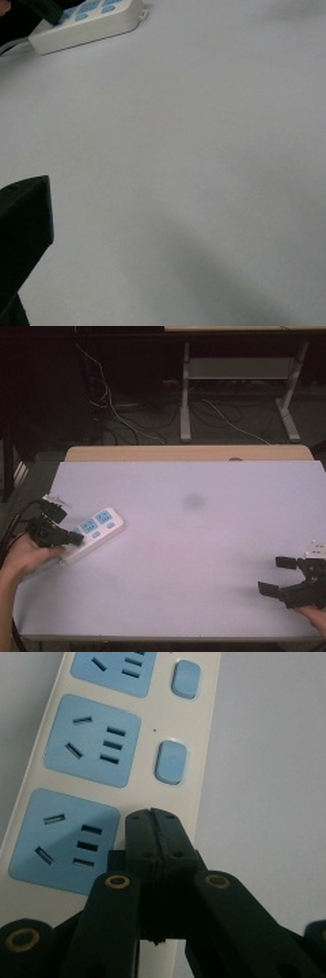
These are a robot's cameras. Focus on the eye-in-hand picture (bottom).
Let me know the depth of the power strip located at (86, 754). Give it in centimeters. 11.5 centimeters
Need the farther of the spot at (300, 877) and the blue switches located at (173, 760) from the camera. The spot at (300, 877)
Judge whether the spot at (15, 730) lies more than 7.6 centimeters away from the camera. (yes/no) Yes
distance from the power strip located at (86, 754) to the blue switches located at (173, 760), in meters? 0.036 meters
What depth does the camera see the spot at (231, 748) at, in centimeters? 17.2 centimeters
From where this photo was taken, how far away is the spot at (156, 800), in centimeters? 12.1 centimeters
